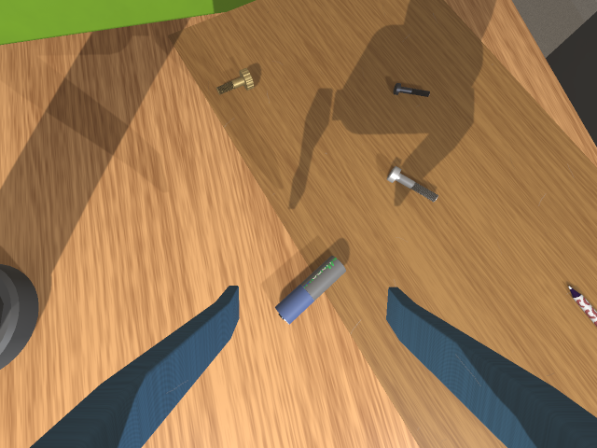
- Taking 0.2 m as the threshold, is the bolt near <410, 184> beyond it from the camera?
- Yes
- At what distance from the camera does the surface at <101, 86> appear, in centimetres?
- 28.4 cm
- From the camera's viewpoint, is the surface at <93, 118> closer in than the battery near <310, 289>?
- No
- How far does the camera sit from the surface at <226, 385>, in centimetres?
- 22.1 cm
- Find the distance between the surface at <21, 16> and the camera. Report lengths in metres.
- 0.488 m
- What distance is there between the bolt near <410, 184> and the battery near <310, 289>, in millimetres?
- 137 mm
